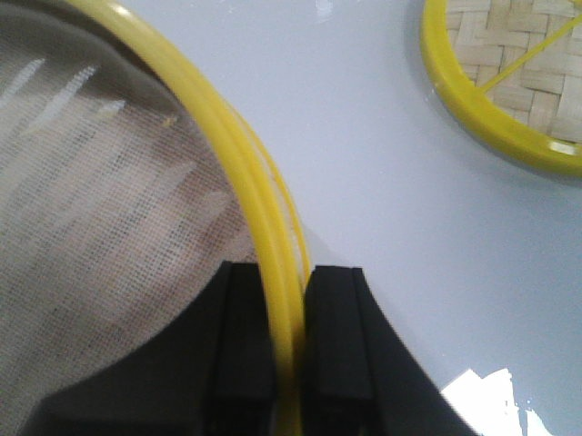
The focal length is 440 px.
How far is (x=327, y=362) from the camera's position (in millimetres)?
79

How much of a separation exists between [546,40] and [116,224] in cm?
29.4

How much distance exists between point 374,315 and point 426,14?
286 mm

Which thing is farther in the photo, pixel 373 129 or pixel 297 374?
pixel 373 129

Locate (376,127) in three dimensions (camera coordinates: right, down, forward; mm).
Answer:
(59, -50, 315)

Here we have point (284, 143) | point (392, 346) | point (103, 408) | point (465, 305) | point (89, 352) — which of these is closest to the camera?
point (103, 408)

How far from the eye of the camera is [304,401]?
0.08 m

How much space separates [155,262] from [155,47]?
2.88 inches

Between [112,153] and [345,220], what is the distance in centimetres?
17.3

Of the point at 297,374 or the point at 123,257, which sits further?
the point at 123,257

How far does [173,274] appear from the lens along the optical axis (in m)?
0.14

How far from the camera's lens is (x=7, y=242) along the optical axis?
0.15 metres

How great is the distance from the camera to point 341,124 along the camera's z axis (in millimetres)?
315

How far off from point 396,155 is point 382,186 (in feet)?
0.08

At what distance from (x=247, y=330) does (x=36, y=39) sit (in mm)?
121

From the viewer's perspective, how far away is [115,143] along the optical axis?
0.494 feet

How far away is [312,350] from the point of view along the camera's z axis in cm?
8.4

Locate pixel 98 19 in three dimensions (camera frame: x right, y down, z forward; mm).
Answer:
(-44, -41, 102)

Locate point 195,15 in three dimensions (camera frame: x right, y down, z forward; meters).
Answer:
(-0.074, -0.141, 0.346)

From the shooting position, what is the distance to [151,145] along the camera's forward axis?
0.15m

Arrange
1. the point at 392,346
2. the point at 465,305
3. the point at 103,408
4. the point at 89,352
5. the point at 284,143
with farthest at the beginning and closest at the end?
the point at 284,143 > the point at 465,305 > the point at 89,352 > the point at 392,346 > the point at 103,408

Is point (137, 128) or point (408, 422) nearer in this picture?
point (408, 422)

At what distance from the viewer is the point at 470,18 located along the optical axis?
0.31 metres
